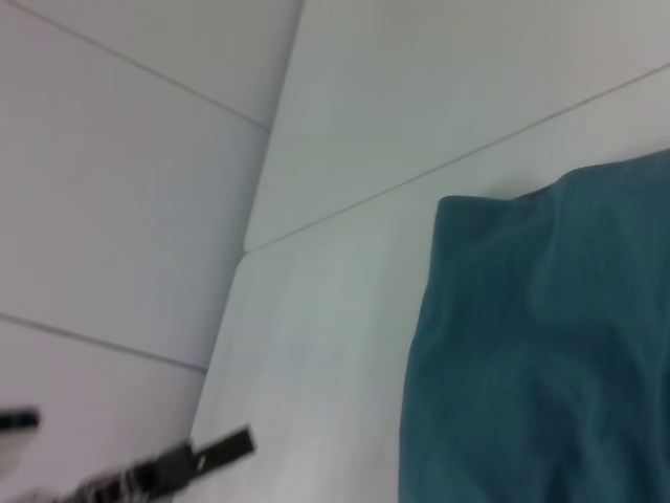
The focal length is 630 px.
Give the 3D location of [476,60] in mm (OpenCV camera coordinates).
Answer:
(119, -170, 558)

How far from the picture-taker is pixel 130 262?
0.891m

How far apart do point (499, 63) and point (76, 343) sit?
2.098 ft

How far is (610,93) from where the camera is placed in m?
0.410

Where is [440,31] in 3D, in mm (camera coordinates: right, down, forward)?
(98, -221, 633)

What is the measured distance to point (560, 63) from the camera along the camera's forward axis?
18.16 inches

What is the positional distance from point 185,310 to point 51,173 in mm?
258

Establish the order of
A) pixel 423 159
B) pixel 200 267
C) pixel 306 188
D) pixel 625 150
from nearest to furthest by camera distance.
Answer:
pixel 625 150
pixel 423 159
pixel 306 188
pixel 200 267

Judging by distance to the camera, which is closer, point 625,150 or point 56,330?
point 625,150

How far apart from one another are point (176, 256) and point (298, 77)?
32.5 centimetres

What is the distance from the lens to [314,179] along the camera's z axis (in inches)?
30.68

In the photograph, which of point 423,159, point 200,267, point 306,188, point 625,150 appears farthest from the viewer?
point 200,267

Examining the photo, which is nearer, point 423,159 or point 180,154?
point 423,159

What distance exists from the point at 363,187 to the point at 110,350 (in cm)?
44.4

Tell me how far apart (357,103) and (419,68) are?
0.118 metres

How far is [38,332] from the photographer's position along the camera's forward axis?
2.706ft

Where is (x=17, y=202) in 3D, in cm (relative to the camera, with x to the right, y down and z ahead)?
(-41.9, -6.7, 82.9)

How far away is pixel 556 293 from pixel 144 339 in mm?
651

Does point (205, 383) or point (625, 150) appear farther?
point (205, 383)

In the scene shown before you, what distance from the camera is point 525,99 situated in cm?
48.2

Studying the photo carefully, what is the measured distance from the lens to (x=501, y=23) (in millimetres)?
546

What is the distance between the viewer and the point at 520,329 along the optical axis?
39.2 cm

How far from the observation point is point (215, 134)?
974 mm
